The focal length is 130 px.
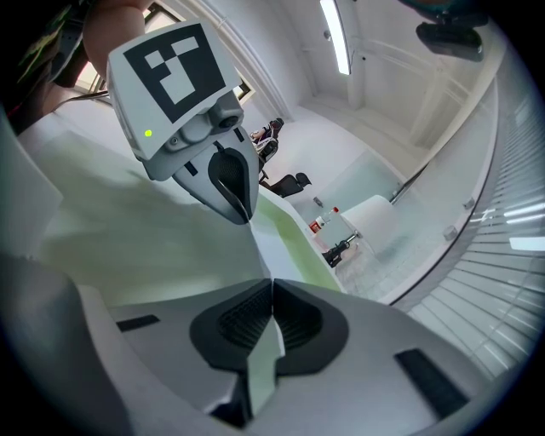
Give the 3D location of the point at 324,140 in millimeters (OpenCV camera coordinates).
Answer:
(900, -1385, 2013)

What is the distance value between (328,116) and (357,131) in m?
0.681

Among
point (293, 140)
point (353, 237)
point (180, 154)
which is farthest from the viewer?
point (293, 140)

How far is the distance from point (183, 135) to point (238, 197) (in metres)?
0.091

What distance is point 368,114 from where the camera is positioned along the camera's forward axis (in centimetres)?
170.2

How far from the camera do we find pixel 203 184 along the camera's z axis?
118 mm

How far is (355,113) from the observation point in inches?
71.32

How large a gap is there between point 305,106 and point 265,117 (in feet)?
3.084

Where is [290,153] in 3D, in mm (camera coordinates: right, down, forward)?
(323, -1196, 2251)

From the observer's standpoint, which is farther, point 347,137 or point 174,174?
point 347,137

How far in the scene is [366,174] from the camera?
164.7cm

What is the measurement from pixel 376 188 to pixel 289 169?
4.706 ft

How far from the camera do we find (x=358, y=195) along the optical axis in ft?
5.498

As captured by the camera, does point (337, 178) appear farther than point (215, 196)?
Yes

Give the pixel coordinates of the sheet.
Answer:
[128,238]

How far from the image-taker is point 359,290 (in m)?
0.337

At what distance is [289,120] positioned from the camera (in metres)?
2.400

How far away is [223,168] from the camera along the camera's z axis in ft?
0.472

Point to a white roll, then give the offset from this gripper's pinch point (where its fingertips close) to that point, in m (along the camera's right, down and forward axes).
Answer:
[375, 216], offset (0.402, -0.057, 0.320)
